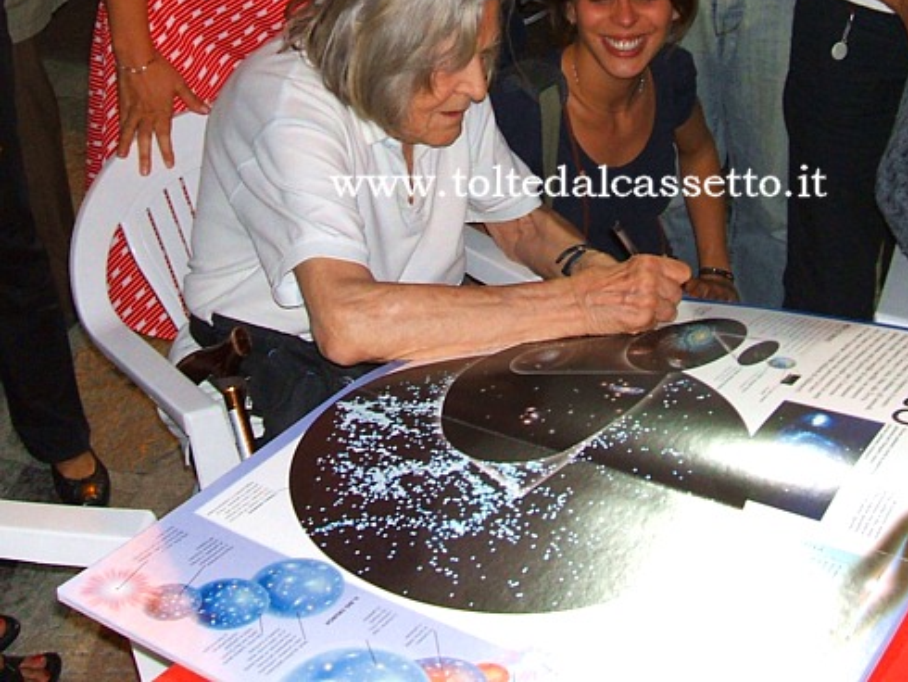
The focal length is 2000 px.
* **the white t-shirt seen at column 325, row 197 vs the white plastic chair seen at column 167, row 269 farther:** the white plastic chair
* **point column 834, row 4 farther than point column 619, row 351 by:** 2 feet
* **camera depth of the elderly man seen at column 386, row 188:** 7 feet
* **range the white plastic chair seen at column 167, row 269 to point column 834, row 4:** 3 feet
